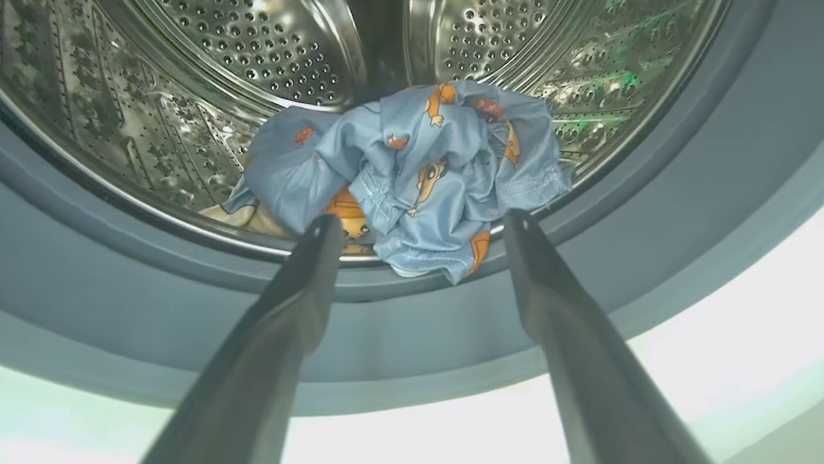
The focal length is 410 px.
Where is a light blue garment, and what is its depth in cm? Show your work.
Position in the image: (444, 153)
Edges: (375, 253), (436, 87)
Size in the image = √((436 − 375)² + (253 − 87)²) = 177 px
Real size ≈ 9.7 cm
Distance = focal length × real size / size in the image = 410 × 9.7 / 177 = 22.5 cm
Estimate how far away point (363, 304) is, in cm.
21.8
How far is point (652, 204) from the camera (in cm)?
18.4
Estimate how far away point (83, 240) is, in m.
0.162
